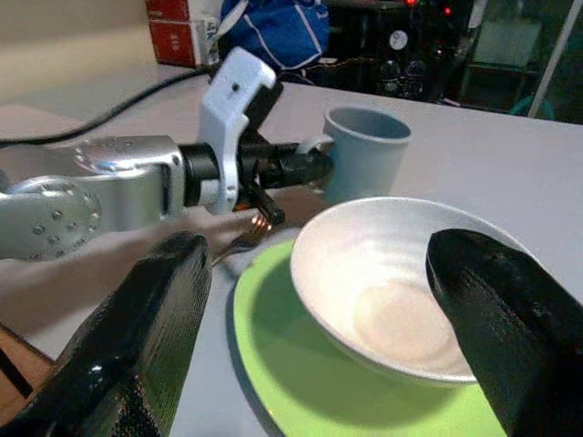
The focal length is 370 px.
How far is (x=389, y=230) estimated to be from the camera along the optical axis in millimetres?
295

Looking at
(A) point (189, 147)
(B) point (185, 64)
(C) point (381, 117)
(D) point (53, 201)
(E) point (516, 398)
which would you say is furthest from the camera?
(B) point (185, 64)

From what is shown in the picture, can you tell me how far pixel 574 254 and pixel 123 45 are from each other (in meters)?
1.049

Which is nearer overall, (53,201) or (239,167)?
(53,201)

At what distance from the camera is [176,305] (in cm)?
7.4

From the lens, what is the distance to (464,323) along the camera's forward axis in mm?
84

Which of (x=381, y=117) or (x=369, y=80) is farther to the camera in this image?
(x=369, y=80)

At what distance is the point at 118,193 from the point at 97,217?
19 millimetres

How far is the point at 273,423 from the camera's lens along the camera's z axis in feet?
0.718

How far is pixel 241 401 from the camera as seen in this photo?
23.2 cm

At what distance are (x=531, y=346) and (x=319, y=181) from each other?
0.271m

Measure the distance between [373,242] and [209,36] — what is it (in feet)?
2.879

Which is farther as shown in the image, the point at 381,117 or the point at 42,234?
the point at 381,117

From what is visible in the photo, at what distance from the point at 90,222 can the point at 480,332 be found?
8.50 inches

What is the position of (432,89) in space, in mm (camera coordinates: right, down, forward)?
(393, -346, 1001)

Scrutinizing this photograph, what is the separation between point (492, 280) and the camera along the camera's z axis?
7.2 centimetres

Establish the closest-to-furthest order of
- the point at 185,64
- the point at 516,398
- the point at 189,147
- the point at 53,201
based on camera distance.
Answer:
the point at 516,398, the point at 53,201, the point at 189,147, the point at 185,64

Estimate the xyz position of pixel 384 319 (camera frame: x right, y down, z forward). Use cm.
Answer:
(6.8, 7.4, 26.0)

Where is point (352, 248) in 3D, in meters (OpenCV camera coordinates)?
(0.049, 0.026, 0.288)

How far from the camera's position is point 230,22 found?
92.6 cm

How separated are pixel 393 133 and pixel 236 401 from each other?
10.49 inches

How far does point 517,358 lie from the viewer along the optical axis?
2.59 inches

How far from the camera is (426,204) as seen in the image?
0.939 ft
